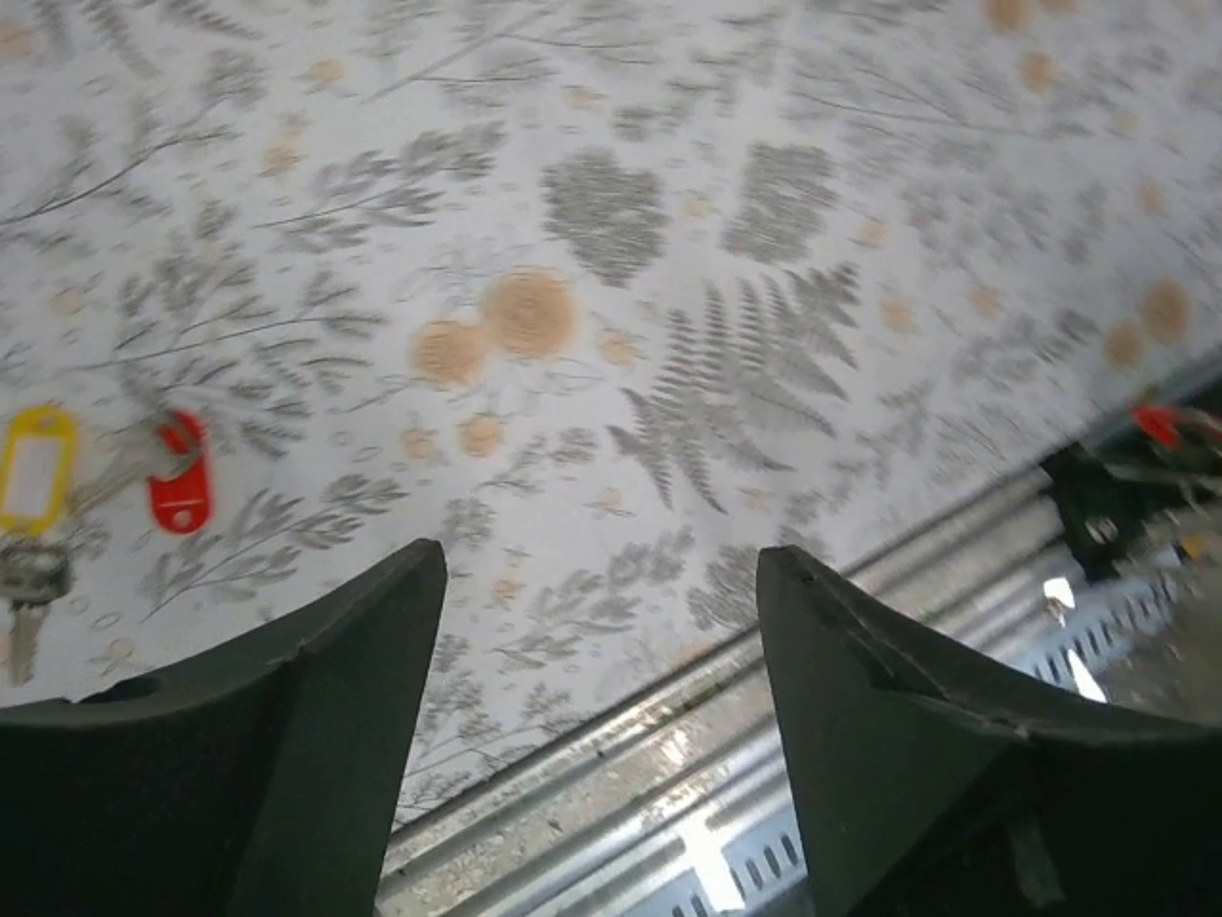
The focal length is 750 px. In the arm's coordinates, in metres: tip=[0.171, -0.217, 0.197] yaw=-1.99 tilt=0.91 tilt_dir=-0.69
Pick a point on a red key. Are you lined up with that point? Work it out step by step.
Red key: pixel (178, 493)
Going straight down, the gripper lands at: (468, 507)
Offset right in the image ≈ -0.113 m
Offset up in the image ≈ 0.008 m
Image right, in the arm's axes = (cos(yaw), sin(yaw)) = (cos(-1.99), sin(-1.99)) = (-0.407, -0.913)
Image up, in the arm's axes = (-sin(yaw), cos(yaw)) = (0.913, -0.407)
Move = offset right * image right + offset up * image up = -0.113 * (-0.407, -0.913) + 0.008 * (0.913, -0.407) = (0.053, 0.100) m
Target = tip + move = (0.171, -0.217) + (0.053, 0.100) = (0.224, -0.117) m
Length of the move = sqrt(0.053^2 + 0.100^2) = 0.113 m
Lined up (within 0.02 m)? 0.113 >= 0.02, so no
